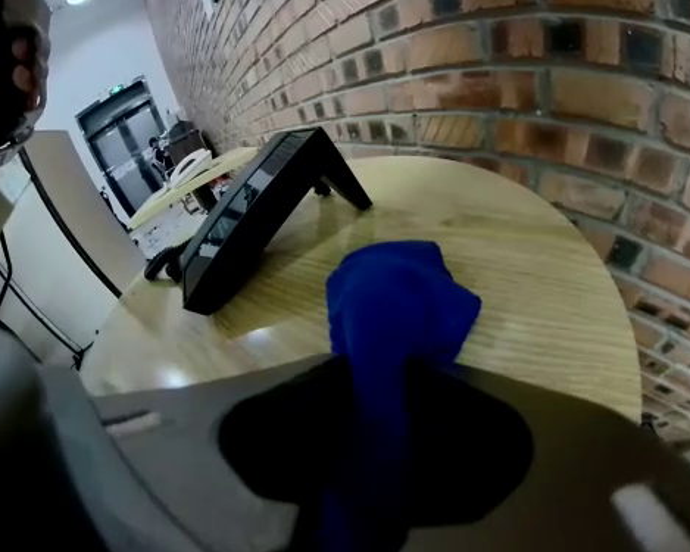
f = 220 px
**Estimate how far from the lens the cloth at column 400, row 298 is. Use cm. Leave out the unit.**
10.5

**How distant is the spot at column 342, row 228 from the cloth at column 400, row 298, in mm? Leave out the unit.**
144

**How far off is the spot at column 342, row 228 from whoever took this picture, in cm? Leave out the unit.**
23.2

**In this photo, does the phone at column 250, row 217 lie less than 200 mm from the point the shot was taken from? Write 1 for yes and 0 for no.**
1

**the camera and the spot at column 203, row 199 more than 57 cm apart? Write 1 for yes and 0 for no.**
1

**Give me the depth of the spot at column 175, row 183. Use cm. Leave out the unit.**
76.0

